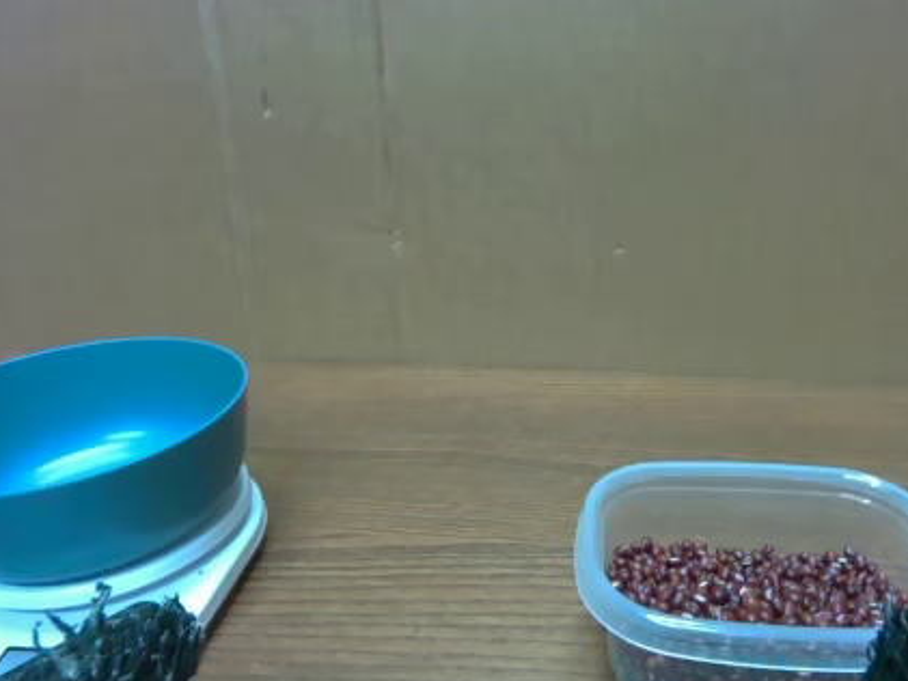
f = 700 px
> How far should I advance the hand so its fingertips are level with the bowl at 57,462?
[A] 40.2 cm [B] 27.1 cm
[B] 27.1 cm
> left or right of the jaws: the bowl at 57,462
[A] left [B] right
[A] left
